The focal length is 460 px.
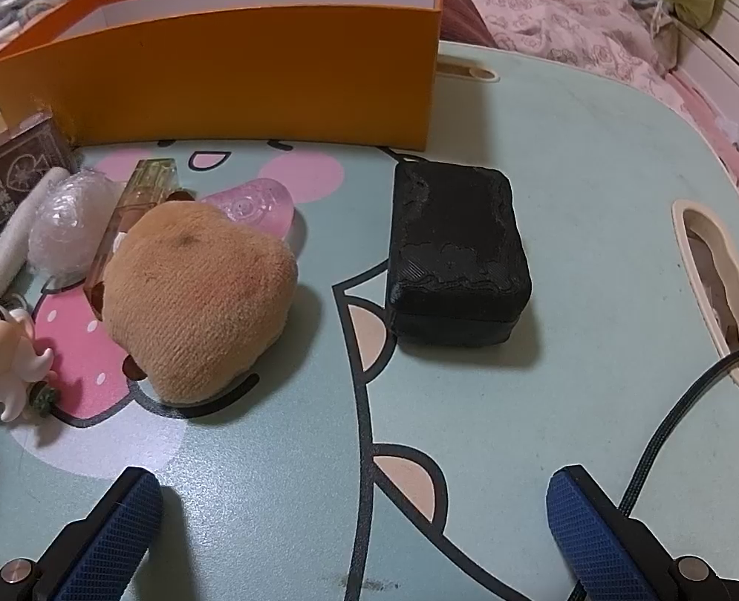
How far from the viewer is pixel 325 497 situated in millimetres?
108

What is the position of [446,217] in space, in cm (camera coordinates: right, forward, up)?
(2.2, 12.9, 2.4)

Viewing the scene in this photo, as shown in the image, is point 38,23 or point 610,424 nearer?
point 610,424

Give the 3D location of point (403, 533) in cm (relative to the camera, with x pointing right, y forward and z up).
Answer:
(0.9, 10.3, -5.7)

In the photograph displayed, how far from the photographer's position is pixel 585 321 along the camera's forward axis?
143 millimetres

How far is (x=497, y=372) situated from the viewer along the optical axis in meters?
0.131

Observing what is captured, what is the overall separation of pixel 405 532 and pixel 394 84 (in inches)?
6.15

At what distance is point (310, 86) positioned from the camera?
6.76 inches

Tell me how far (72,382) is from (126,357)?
0.070 feet

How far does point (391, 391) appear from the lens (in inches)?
4.97

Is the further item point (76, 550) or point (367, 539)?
point (367, 539)

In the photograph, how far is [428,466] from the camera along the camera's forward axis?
0.113 metres

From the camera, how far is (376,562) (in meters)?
0.098

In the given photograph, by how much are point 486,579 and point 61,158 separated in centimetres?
23.4

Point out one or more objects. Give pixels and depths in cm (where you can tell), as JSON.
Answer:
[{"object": "black cable", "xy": [688, 398]}, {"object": "brown plush", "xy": [200, 296], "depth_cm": 10.9}, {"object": "black case", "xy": [459, 258], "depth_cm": 12.0}]

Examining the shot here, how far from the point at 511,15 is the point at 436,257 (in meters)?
0.549

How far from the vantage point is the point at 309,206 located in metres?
0.171

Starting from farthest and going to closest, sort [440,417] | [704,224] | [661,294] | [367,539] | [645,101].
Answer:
[645,101] > [704,224] > [661,294] > [440,417] > [367,539]
